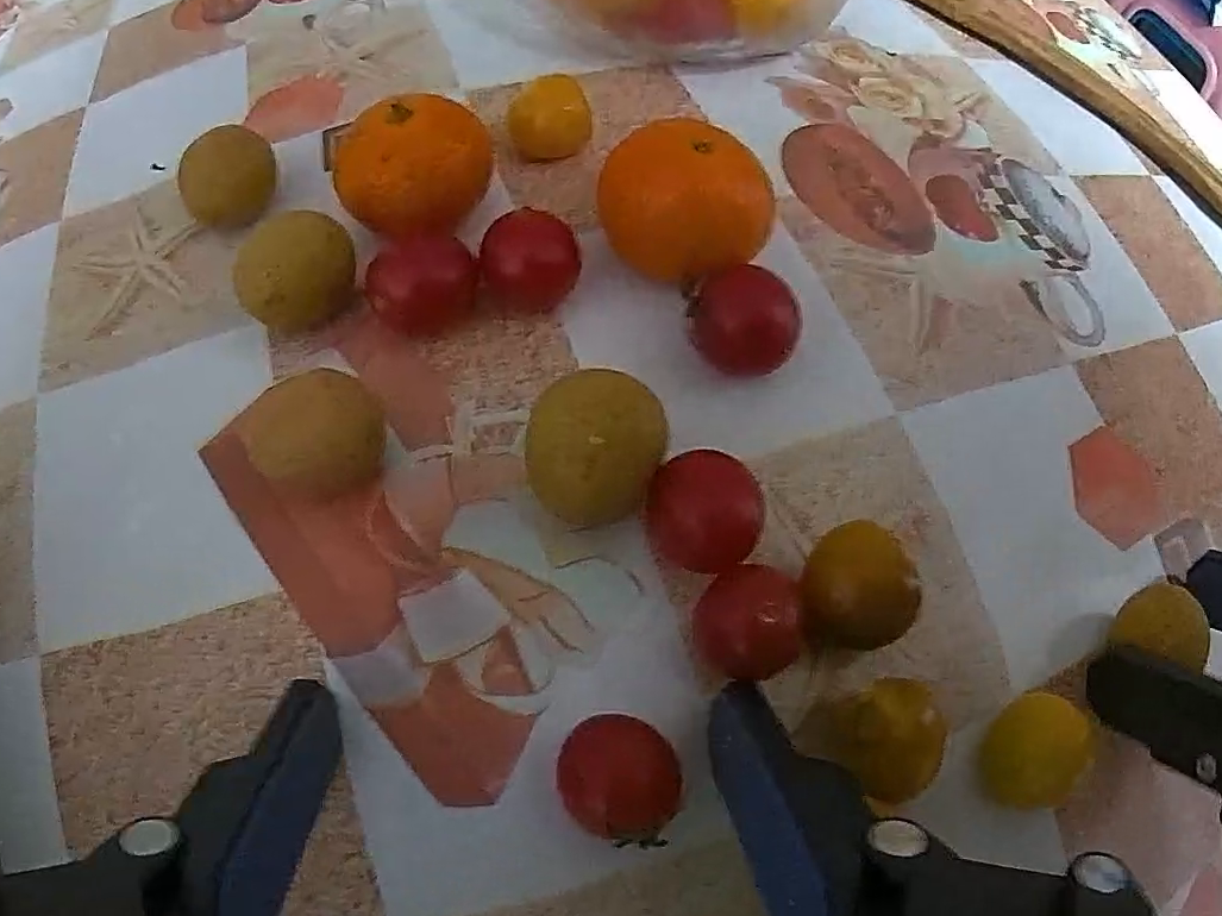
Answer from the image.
The physical width of the red cherry tomato @ (703, 513) comes out to 2 centimeters.
The estimated depth of the red cherry tomato @ (703, 513) from the camera is 12 centimeters.
